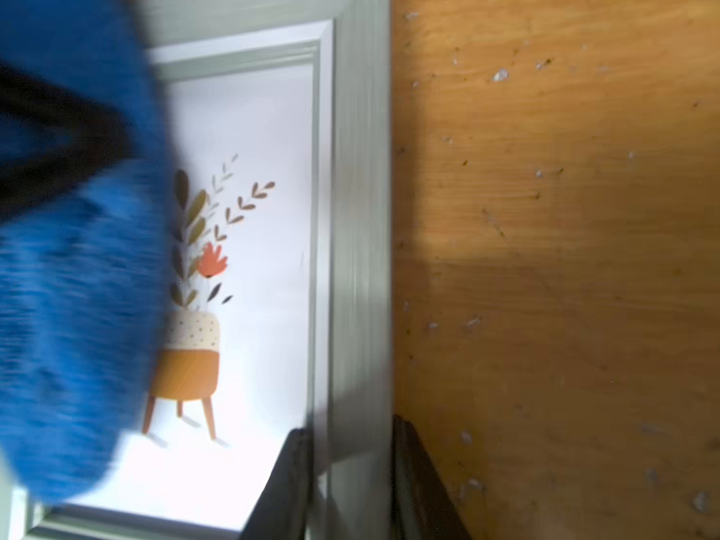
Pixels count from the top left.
- Tell me how far into the scene point (x=437, y=406) sits, measured from the camera.
- roughly 99mm
- Report the depth value at point (x=68, y=248).
- roughly 81mm
- In the actual world, point (x=425, y=134) is how far from point (x=68, y=248)?
- roughly 110mm
- Please determine how far apart point (x=437, y=406) and point (x=337, y=244) are.
- roughly 53mm
